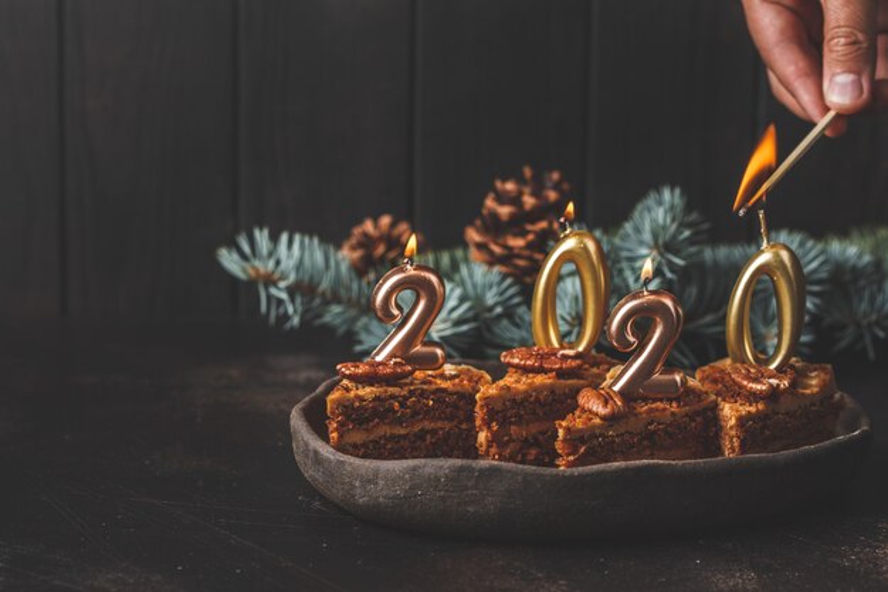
[request] dist pixel (48, 203) to the pine cone at (518, 223)? No need to be exact.
[reply] 404 millimeters
[request] camera distance: the pecan nut at (545, 359) less than the pine cone at (518, 223)?
[reply] Yes
[request] Compare the depth of the dark ceramic plate at (575, 490) and the number candle at (770, 269). Which is farther?
[reply] The number candle
[request] What's the distance from my viewpoint to pixel (48, 203)? No need to be exact.
[reply] 1337 millimeters
[request] Could you work out the distance between the layered cake at (639, 428) and the wooden matchstick at (792, 159)? No need to be exact.
[reply] 169 millimeters
[request] i need the depth for the layered cake at (639, 428)
No need to be exact.
[reply] 770 millimeters
